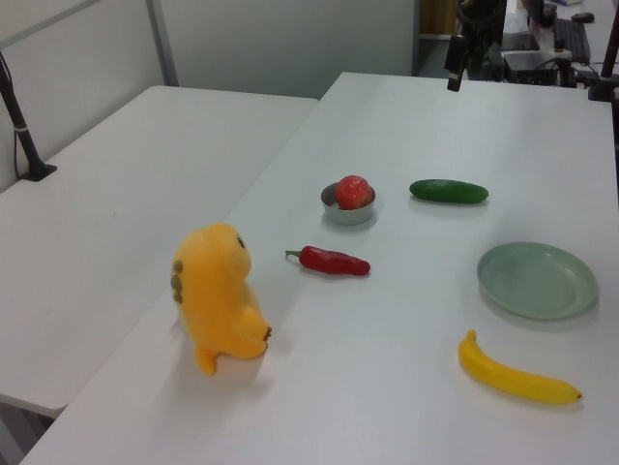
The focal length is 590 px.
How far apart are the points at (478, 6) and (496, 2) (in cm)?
3.0
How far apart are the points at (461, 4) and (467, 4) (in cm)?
1.3
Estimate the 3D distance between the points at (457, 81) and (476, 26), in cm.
9.7
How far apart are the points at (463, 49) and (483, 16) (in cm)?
5.9
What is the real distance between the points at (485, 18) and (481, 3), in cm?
2.7
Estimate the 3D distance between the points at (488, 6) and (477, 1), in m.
0.021
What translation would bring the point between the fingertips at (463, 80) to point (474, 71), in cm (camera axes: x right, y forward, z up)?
2.7, 2.5, 2.5
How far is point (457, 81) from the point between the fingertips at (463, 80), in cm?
5.3
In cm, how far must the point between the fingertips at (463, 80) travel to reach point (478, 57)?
5.3
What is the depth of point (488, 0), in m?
0.953
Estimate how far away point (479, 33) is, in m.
1.015
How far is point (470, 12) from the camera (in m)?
0.972
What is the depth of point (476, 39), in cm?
100.9
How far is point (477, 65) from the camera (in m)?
1.100
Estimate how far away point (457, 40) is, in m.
0.979
